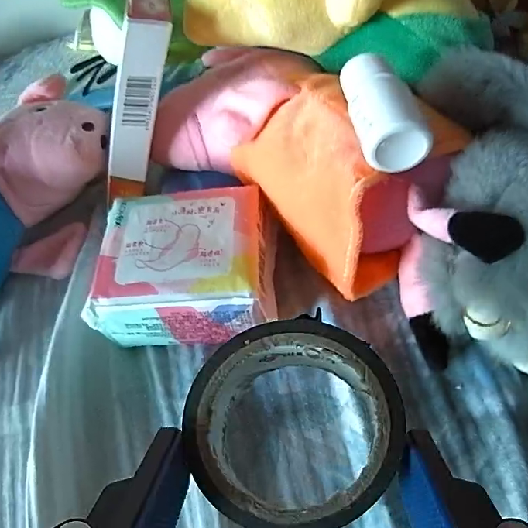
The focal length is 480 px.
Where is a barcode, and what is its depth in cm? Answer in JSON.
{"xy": [138, 87], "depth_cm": 21.2}
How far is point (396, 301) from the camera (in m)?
0.24
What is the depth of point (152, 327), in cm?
21.6
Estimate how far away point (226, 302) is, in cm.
20.1
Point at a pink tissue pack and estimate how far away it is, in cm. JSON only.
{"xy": [186, 265], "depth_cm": 20.6}
